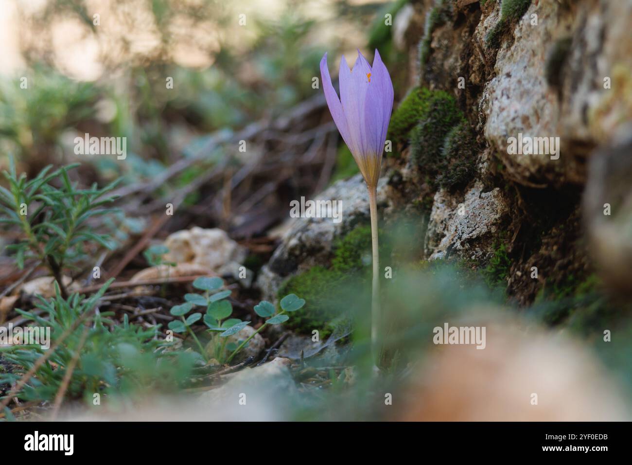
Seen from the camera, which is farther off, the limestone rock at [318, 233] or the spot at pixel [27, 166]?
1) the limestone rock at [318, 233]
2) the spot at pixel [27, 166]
2)

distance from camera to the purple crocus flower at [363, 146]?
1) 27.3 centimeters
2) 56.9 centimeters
1)

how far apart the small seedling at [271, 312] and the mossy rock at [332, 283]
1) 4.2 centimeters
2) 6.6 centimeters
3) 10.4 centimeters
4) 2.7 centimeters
1)

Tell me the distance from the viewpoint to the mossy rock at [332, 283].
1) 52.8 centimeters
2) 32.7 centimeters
2)

